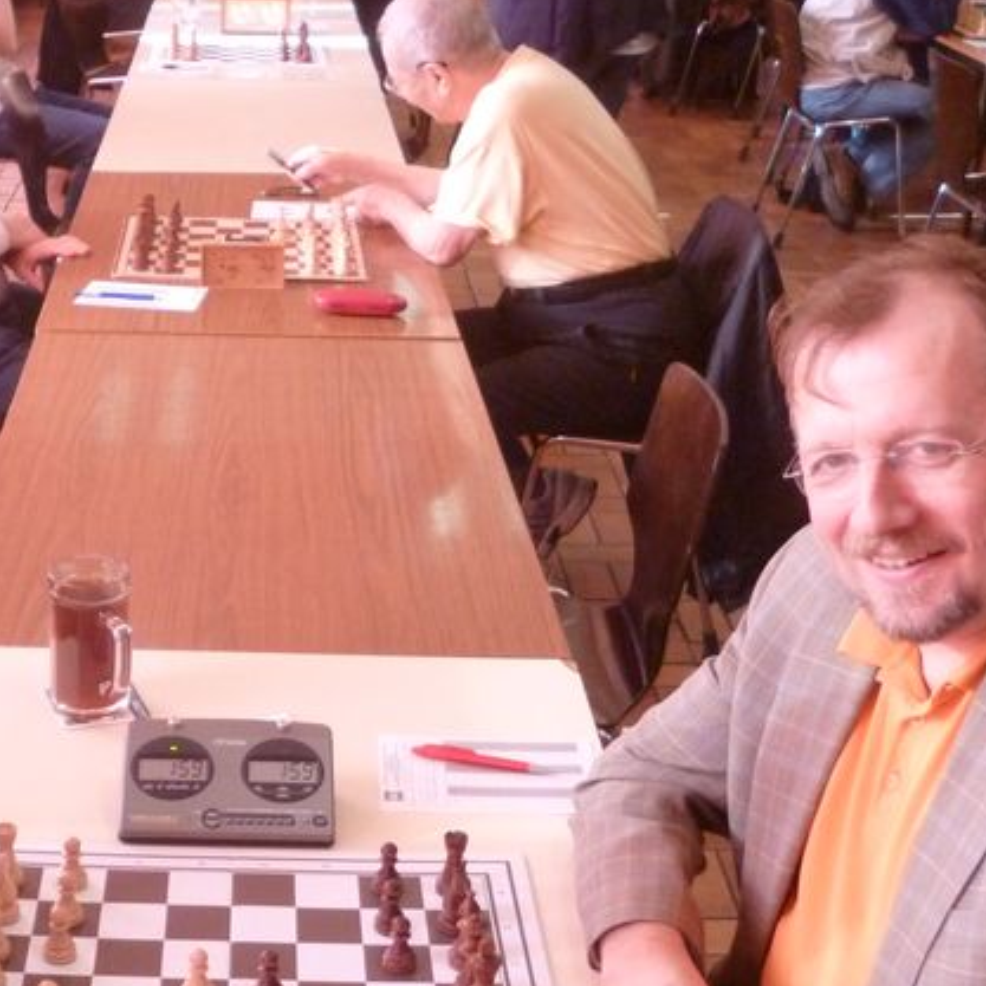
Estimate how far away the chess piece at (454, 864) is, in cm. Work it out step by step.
Endpoints: (458, 829), (449, 909)
Physical span: about 7.1 cm
Apparent span = sqrt((458 - 449)^2 + (909 - 829)^2) = 81 px
Focal length: about 1960 px
Depth = focal length * physical span / apparent span = 1960 * 7.1 / 81 = 171.8 cm
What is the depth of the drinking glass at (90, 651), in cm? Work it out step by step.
Endpoints: (87, 558), (91, 723)
Physical span: about 16.8 cm
Apparent span = sqrt((91 - 87)^2 + (723 - 558)^2) = 165 px
Depth = focal length * physical span / apparent span = 1960 * 16.8 / 165 = 199.6 cm
